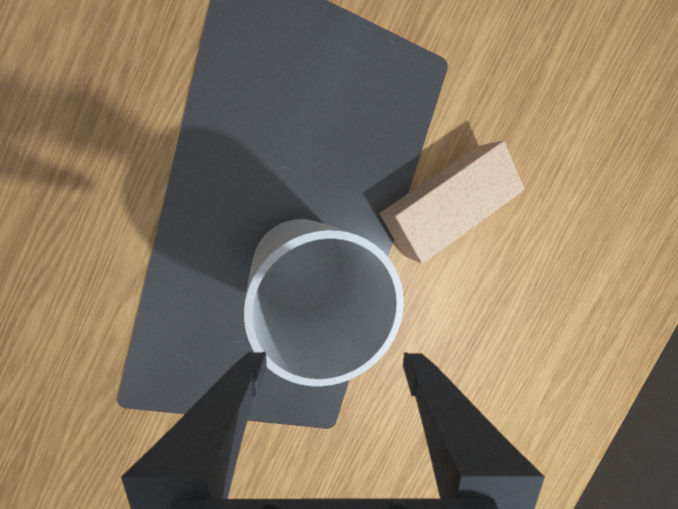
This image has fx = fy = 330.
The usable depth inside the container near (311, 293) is 12.5 cm.
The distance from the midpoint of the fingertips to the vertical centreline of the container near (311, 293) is 1.0 cm.
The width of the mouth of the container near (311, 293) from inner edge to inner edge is 9.1 cm.
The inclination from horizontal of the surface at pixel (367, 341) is 89 deg.
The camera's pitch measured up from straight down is 17 deg.
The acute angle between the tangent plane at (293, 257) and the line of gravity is 90 deg.
